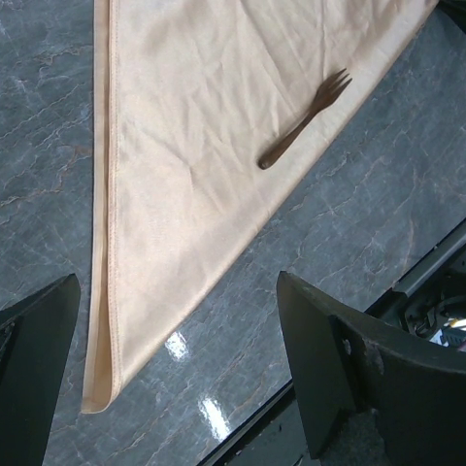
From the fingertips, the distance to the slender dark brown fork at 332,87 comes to 374mm.
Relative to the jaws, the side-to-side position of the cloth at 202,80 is 22mm to the right.
